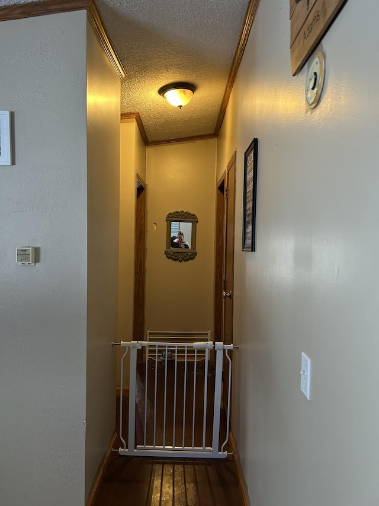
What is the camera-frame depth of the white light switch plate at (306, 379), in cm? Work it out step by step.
Opposite edges: (306, 354), (305, 397)
True size across the line of sight ≈ 11.7 cm
Apparent size = √((306 - 305)² + (397 - 354)²) = 43 px
Focal length ≈ 320 px
Distance from the camera = focal length · true size / apparent size = 320 · 11.7 / 43 = 87.1 cm
